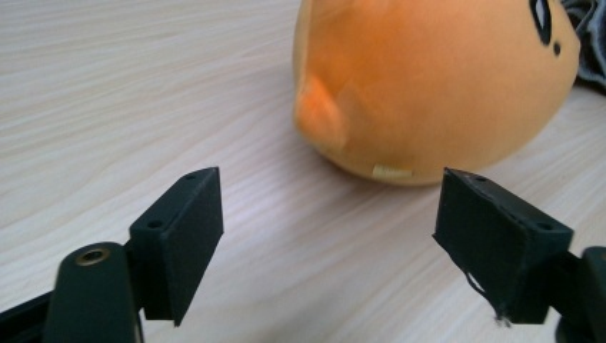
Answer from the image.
Relative to the camera, pixel [260, 70] is deeper than the small pale tag at [393, 172] by 9.3 cm.
The estimated depth of pixel [35, 186] from the camera is 17.2 cm.
Seen from the camera, the orange plush toy at [436, 86] lies at a depth of 13.2 cm.
